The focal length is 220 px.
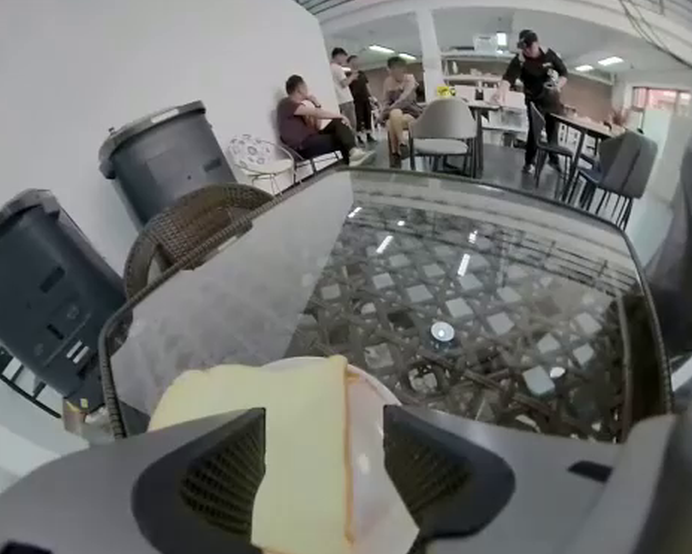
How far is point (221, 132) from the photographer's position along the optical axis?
1.581 m

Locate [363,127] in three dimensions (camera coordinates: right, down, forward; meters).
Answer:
(0.370, -2.830, 3.949)

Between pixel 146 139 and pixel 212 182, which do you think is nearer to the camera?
pixel 146 139

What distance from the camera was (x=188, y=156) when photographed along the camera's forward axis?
2.890ft

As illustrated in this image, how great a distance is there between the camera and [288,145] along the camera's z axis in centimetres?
205.8

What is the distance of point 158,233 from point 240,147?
1441 millimetres

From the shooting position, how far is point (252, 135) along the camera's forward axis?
1826mm

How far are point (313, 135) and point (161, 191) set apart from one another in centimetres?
165.0

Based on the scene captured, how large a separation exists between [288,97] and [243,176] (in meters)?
1.050

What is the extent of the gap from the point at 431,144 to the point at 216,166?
1.529 meters

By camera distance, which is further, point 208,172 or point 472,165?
point 472,165

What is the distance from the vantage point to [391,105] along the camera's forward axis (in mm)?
2515

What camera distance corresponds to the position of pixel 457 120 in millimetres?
1329

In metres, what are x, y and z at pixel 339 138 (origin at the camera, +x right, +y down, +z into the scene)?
(-0.040, -1.296, 1.962)

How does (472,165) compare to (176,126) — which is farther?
(472,165)

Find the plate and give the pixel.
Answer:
[378, 539]

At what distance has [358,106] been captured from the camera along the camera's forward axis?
361.6 centimetres

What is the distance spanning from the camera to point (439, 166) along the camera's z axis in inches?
96.49
